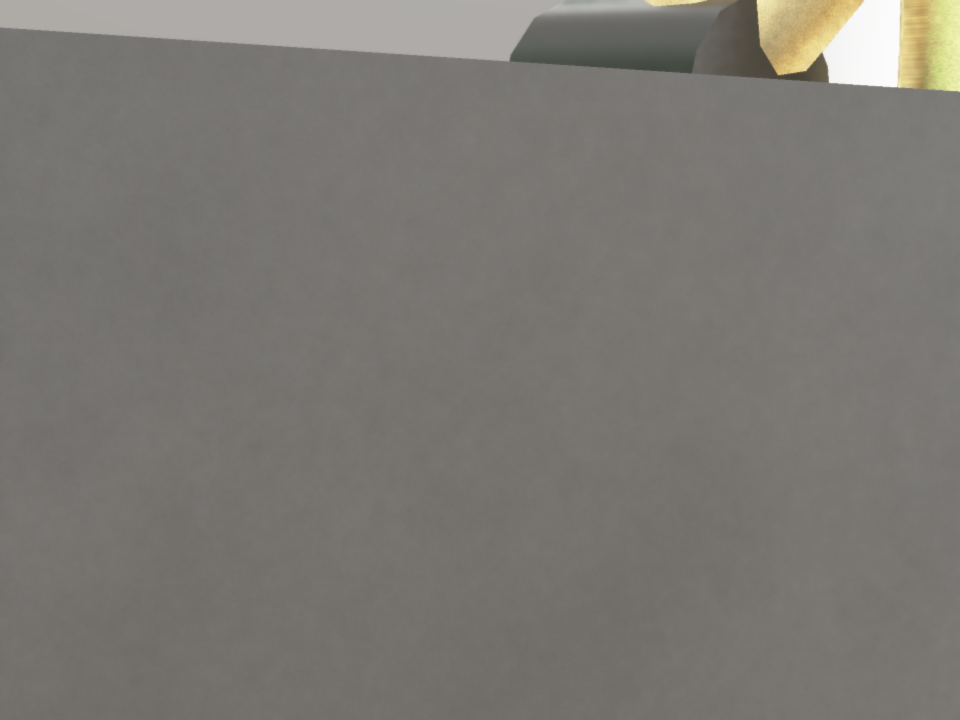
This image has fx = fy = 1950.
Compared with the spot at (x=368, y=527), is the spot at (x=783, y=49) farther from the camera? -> Yes
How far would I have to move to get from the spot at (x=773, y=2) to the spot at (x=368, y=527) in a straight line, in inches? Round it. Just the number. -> 19
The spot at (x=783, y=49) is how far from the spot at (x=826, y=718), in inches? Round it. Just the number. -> 16
